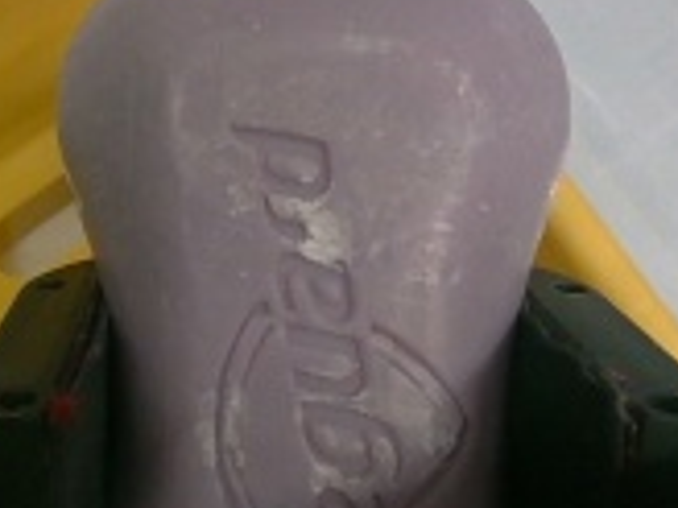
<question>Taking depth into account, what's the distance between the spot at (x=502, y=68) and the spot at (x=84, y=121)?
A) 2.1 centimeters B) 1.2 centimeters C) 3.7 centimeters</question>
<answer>C) 3.7 centimeters</answer>
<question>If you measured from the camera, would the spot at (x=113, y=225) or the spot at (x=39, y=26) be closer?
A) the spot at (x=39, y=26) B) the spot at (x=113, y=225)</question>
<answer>B) the spot at (x=113, y=225)</answer>
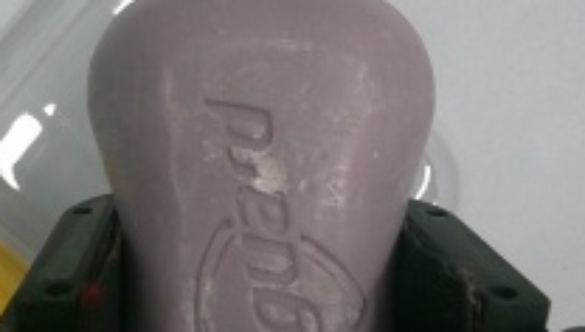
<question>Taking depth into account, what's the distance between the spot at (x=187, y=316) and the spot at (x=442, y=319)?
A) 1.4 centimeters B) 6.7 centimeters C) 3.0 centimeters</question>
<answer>C) 3.0 centimeters</answer>
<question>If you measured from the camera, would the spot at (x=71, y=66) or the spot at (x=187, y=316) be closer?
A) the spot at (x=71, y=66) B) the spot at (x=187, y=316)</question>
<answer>B) the spot at (x=187, y=316)</answer>
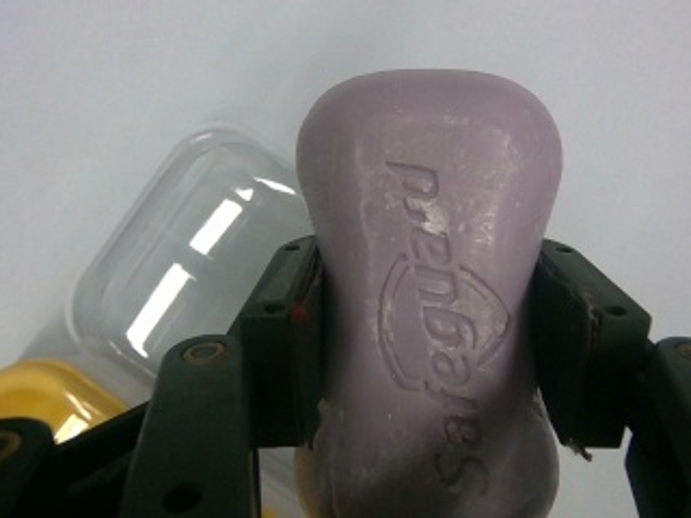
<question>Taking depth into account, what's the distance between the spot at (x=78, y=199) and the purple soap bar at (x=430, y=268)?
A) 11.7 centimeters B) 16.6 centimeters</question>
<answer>B) 16.6 centimeters</answer>
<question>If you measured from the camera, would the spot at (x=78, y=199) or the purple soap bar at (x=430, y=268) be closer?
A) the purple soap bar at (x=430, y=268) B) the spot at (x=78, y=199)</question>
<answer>A) the purple soap bar at (x=430, y=268)</answer>
